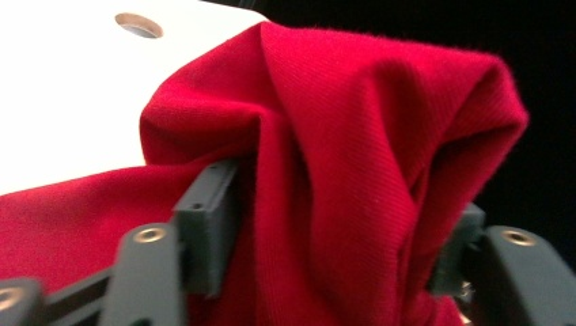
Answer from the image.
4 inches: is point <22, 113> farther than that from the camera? yes
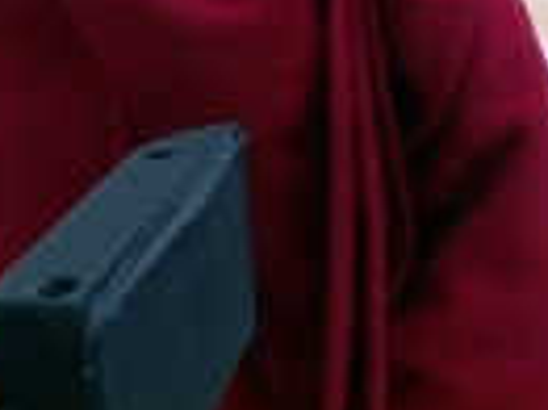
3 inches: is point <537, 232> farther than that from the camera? yes
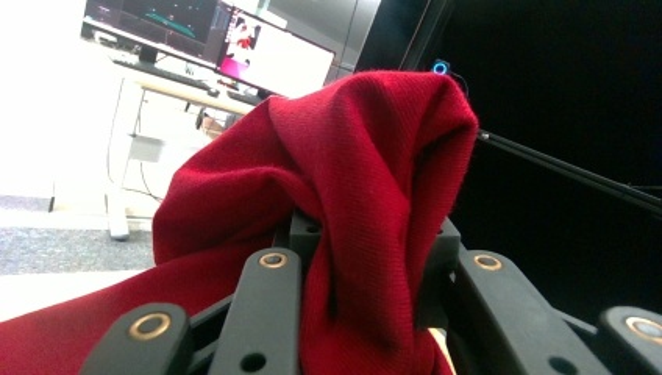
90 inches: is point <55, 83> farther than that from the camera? no
